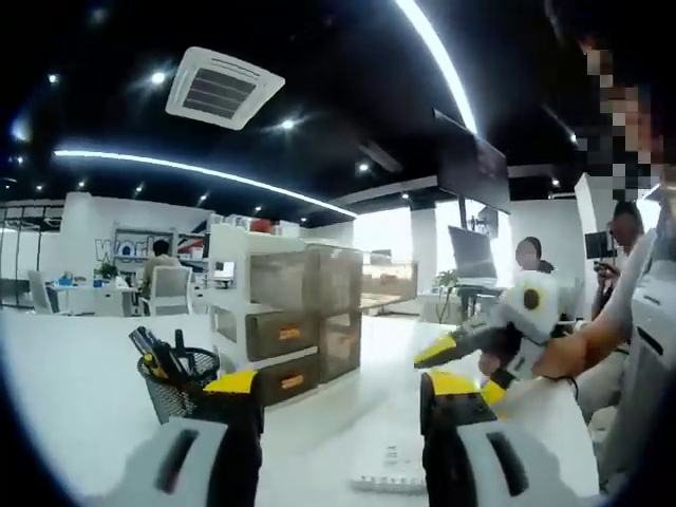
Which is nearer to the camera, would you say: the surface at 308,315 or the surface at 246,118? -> the surface at 308,315
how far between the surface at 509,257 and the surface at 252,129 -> 16.4 feet
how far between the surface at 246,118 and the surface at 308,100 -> 2.6 feet
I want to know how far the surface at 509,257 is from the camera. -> 11.6 feet
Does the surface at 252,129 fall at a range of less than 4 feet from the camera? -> no
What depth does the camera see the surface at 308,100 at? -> 7.0 feet
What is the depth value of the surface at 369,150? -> 10.9 feet
